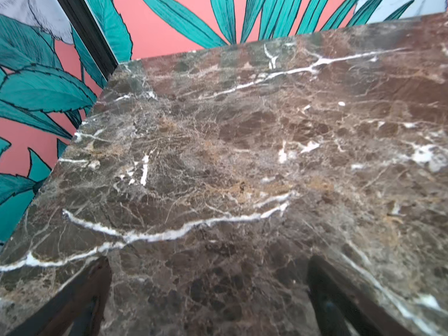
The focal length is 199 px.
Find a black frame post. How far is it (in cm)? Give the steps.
Position in the image: (83, 24)
Endpoints: (75, 30), (95, 19)
Span in pixels = √((95 − 75)² + (30 − 19)²) = 23 px
True span ≈ 3.9 cm
Distance = focal length × true span ÷ span in pixels = 199 × 3.9 ÷ 23 = 33.7 cm
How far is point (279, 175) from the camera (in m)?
0.185
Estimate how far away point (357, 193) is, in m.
0.162
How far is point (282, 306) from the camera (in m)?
0.129
